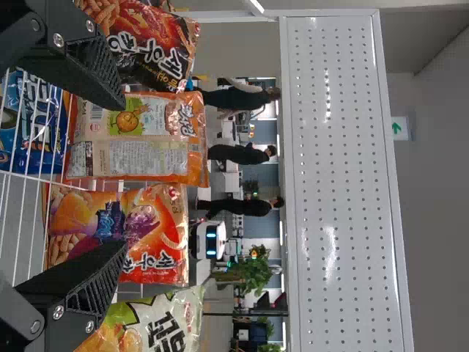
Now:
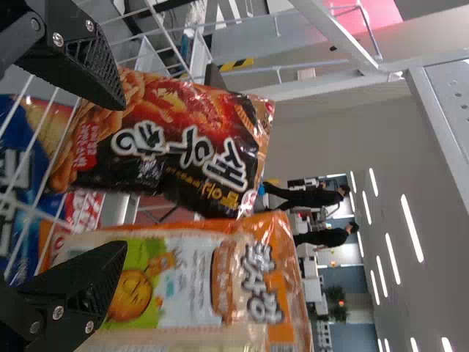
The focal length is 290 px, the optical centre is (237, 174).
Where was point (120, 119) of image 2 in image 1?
[108, 28]
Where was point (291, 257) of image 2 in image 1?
[202, 113]
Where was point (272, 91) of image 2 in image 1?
[200, 16]
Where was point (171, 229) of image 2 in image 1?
[143, 95]
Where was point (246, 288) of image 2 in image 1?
[180, 122]
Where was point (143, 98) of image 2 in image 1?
[119, 14]
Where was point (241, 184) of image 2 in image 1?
[178, 75]
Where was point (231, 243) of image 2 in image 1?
[174, 103]
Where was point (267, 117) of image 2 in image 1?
[195, 35]
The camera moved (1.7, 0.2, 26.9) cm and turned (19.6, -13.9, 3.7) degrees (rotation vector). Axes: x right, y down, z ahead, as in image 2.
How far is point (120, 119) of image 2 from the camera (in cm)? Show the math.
In image 1: (108, 28)
Lens distortion: small
With the camera's turn undone = (108, 28) rotated by (-19.6, 13.9, -3.7) degrees = (189, 149)
Shift in x = 189 − 120 = 69 px
Pixels from centre = 189 − 237 = -48 px
Depth = (focal length × move right − pixels from centre × move ahead) ÷ shift = (290 × 1.7 − (-48) × 26.9) ÷ 69 = (493 − (-1291.2)) ÷ 69 = 1784.2 ÷ 69 = 25.9 cm
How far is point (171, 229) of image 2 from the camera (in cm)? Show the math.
In image 1: (143, 95)
Lens distortion: small
With the camera's turn undone = (143, 95) rotated by (-19.6, 13.9, -3.7) degrees = (217, 201)
Shift in x = 217 − 171 = 46 px
Pixels from centre = 217 − 237 = -20 px
Depth = (focal length × move right − pixels from centre × move ahead) ÷ shift = (290 × 1.7 − (-20) × 26.9) ÷ 46 = (493 − (-538)) ÷ 46 = 1031 ÷ 46 = 22.4 cm
